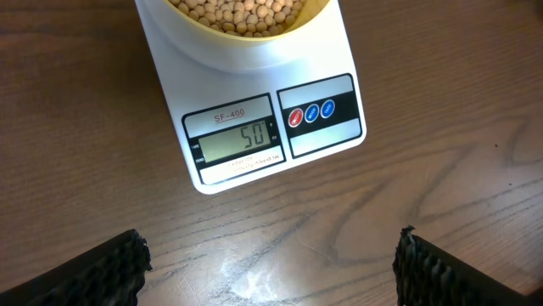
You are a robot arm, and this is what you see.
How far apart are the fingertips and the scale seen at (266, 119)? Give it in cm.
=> 13.1
